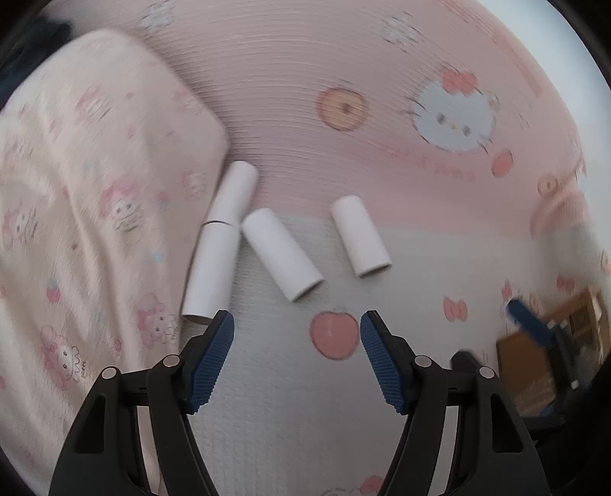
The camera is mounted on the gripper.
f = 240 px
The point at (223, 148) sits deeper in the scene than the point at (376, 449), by 8.1 cm.
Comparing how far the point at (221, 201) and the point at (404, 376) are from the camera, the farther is the point at (221, 201).
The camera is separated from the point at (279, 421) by 20.0 cm.
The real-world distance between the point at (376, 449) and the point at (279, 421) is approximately 12.2 cm.
